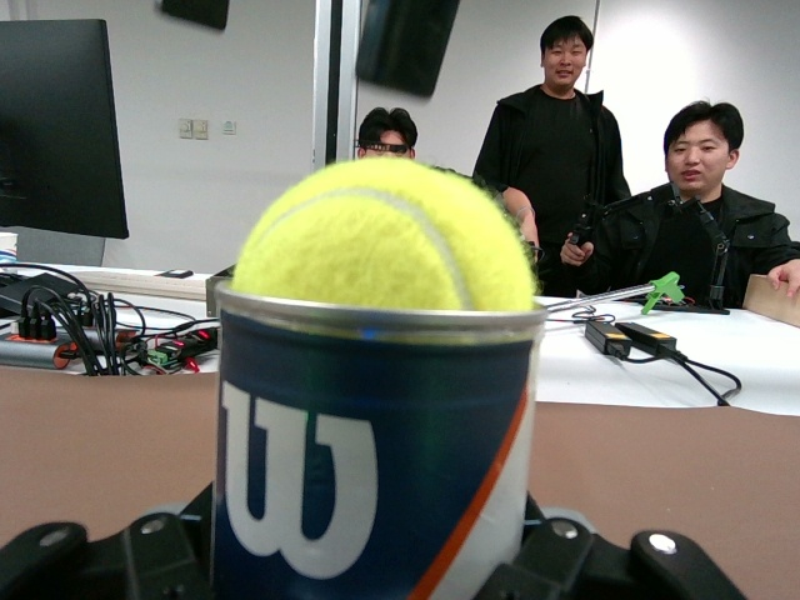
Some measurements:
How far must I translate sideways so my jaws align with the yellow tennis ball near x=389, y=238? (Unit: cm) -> Right by 0.8 cm.
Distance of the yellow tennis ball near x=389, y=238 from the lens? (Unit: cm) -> Approx. 8.9 cm.
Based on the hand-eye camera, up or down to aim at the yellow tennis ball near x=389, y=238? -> Up.
